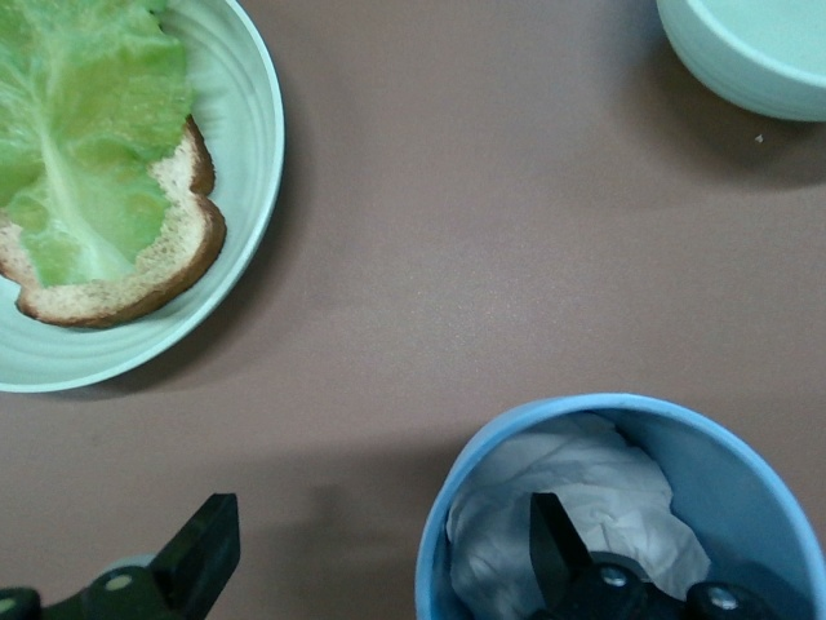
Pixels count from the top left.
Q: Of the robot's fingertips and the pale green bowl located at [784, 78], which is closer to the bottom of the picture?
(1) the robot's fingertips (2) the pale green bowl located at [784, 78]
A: 1
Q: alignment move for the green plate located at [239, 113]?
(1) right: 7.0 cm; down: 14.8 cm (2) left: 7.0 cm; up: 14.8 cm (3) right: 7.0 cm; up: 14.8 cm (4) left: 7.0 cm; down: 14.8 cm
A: 2
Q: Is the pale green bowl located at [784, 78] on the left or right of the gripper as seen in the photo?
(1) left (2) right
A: 2
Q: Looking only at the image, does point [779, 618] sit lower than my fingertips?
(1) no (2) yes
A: 2
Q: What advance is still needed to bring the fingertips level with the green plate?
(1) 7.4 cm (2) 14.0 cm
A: 1
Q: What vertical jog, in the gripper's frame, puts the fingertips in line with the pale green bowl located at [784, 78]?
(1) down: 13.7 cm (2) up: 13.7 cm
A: 2
